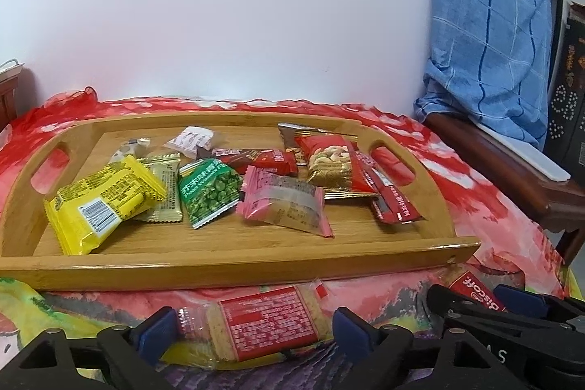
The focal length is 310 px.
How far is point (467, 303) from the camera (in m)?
0.138
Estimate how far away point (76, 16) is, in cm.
42.5
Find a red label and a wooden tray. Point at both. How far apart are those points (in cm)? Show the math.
Red label: at (271, 322), depth ≈ 15.4 cm
Wooden tray: at (230, 252), depth ≈ 16.5 cm
Offset in the image plane ≈ 4.2 cm
Depth offset = 16.5 - 15.4 = 1.1 cm
Total distance = sqrt(offset in the image plane^2 + depth offset^2) = sqrt(4.2^2 + 1.1^2) = 4.3 cm
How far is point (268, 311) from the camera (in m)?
0.158
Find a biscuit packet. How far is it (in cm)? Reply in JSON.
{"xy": [85, 209], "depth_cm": 18.1}
